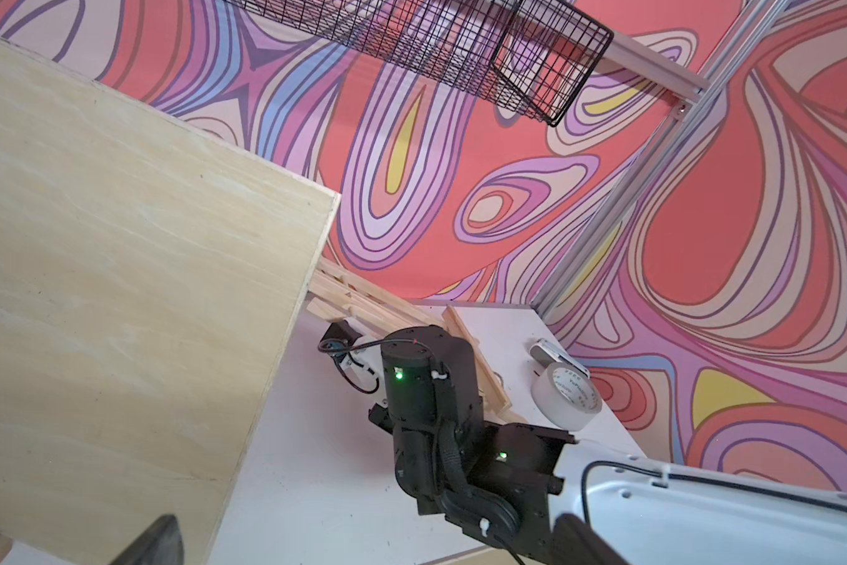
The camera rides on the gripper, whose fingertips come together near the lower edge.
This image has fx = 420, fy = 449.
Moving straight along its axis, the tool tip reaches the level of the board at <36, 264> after 17.8 centimetres.
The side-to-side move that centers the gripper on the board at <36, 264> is 20.4 centimetres left.
